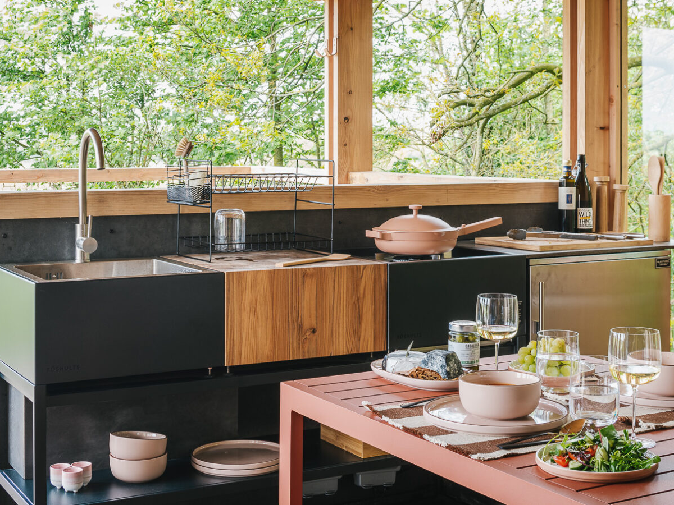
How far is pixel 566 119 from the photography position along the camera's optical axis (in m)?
3.84

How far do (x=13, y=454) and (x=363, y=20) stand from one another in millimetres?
2253

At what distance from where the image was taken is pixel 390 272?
2.71 meters

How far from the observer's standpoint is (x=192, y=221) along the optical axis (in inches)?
115

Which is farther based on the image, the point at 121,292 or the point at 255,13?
the point at 255,13

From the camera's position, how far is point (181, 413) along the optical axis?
282cm

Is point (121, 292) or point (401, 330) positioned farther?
point (401, 330)

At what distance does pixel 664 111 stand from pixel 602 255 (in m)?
0.88

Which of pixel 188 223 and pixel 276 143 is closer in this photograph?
pixel 188 223

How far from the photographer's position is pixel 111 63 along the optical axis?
28.1 feet

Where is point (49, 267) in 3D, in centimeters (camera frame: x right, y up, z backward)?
(-89, -5, -268)

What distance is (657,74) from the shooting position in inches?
144

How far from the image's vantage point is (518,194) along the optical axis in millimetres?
3508

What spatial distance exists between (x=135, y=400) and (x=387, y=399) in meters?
1.33

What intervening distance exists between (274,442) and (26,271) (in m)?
0.94

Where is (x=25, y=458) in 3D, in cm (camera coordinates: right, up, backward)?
(-92, -61, -257)

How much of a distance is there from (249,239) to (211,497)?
0.87 m

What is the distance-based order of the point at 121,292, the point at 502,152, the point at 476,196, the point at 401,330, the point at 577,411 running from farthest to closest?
the point at 502,152, the point at 476,196, the point at 401,330, the point at 121,292, the point at 577,411

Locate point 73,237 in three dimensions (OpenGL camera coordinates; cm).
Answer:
(-82, 5, -272)

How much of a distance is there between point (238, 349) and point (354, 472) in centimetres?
54

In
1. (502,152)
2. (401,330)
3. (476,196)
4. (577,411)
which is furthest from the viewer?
(502,152)

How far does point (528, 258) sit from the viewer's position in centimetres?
298

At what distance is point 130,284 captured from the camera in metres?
2.32
